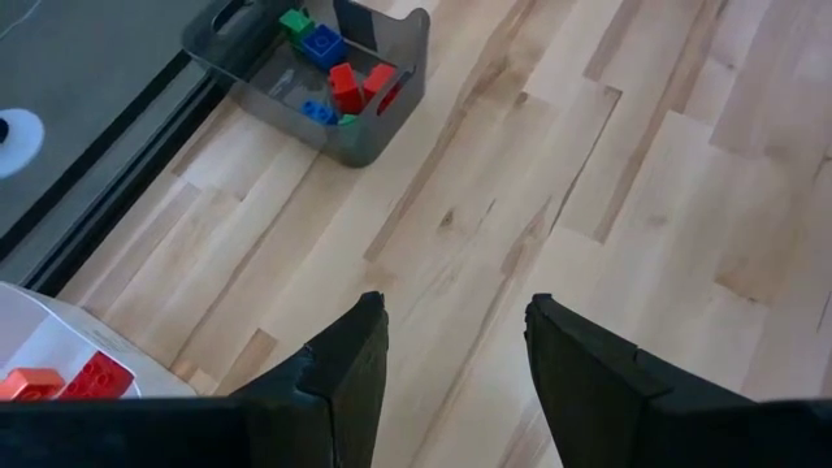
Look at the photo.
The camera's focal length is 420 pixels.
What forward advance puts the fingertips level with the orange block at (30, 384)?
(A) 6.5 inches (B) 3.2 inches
A
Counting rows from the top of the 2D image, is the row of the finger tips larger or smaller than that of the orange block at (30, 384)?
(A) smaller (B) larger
A
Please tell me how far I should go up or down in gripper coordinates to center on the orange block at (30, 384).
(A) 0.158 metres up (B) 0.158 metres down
B
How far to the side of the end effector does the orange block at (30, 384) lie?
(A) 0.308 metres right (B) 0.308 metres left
B
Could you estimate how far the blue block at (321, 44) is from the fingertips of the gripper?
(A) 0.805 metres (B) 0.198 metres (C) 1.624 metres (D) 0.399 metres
D
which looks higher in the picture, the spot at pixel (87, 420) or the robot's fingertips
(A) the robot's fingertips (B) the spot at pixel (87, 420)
A
